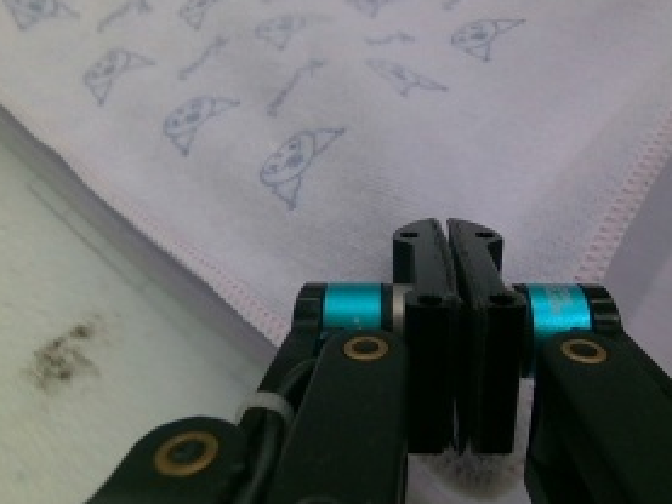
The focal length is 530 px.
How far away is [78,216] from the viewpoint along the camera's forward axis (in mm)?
201

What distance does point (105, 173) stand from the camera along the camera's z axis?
195mm

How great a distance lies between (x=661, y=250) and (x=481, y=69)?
9.4 cm

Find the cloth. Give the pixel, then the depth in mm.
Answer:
(302,107), 197 mm

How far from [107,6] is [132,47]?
0.108 ft

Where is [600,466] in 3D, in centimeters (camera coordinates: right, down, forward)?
(2.8, 2.3, 5.3)

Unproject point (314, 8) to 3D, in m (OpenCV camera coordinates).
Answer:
(-0.009, -0.106, 0.228)

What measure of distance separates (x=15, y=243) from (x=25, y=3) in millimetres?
120

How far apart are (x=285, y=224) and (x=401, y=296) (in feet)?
0.301

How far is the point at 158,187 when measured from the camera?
0.622ft

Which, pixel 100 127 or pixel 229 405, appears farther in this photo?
pixel 100 127

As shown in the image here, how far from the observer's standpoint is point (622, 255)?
170 millimetres

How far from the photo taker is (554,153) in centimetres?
17.0

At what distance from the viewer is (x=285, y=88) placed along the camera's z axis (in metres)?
0.203

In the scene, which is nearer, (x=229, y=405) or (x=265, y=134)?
(x=229, y=405)

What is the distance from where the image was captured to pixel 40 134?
20.3cm

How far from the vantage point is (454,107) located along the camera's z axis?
0.191 m

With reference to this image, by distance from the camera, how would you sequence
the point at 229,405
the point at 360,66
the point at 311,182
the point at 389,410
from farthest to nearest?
the point at 360,66 > the point at 311,182 > the point at 229,405 > the point at 389,410
